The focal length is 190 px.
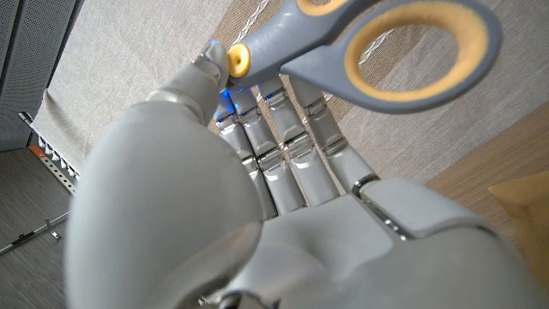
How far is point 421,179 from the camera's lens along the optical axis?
0.415 metres

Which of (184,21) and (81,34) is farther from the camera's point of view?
(81,34)

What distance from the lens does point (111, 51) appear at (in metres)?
0.468

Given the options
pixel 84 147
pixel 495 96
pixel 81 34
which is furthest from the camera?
pixel 84 147

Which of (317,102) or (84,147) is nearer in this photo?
(317,102)

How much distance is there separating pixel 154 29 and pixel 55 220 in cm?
144.2

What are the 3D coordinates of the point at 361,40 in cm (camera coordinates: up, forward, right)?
(4.5, 7.9, 3.8)

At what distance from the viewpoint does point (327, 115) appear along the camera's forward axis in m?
0.116

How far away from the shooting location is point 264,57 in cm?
9.5

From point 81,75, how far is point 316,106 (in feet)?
2.203

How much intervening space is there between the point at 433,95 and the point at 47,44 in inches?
67.98

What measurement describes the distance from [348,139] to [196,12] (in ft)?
1.368

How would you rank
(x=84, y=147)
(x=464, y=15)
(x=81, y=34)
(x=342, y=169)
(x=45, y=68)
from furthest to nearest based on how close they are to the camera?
(x=45, y=68), (x=84, y=147), (x=81, y=34), (x=342, y=169), (x=464, y=15)

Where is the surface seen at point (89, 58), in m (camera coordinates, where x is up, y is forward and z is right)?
(0.234, 0.485, -0.459)

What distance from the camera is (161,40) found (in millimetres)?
440

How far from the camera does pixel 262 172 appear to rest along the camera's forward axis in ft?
0.385

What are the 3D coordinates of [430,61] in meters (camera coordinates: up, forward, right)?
(0.167, 0.355, 0.297)

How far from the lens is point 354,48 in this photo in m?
0.079

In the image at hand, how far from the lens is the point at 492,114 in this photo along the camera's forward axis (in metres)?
0.362

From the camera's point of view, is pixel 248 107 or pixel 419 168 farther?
pixel 419 168

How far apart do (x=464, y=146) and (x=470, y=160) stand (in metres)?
0.032

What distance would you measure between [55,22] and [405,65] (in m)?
1.629

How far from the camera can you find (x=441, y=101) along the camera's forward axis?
0.069 m
